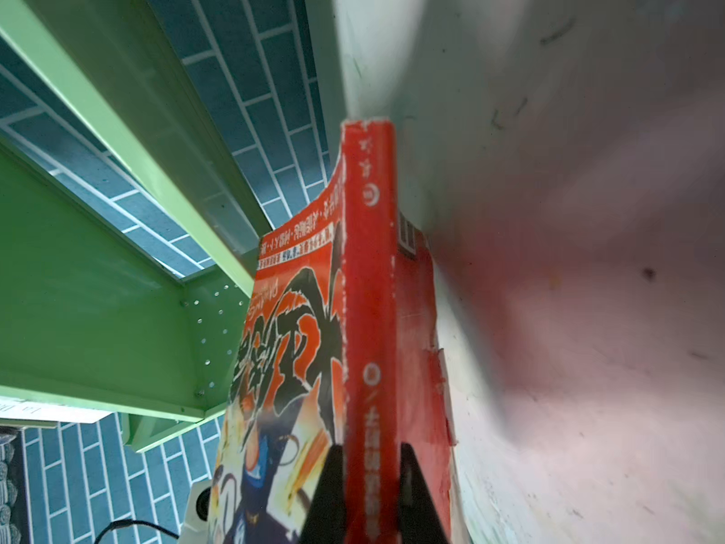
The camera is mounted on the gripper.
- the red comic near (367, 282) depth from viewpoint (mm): 76
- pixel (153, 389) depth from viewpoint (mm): 304
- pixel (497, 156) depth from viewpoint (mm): 113
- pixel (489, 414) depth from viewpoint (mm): 220
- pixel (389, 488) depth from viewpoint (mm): 68
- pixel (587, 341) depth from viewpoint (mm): 103
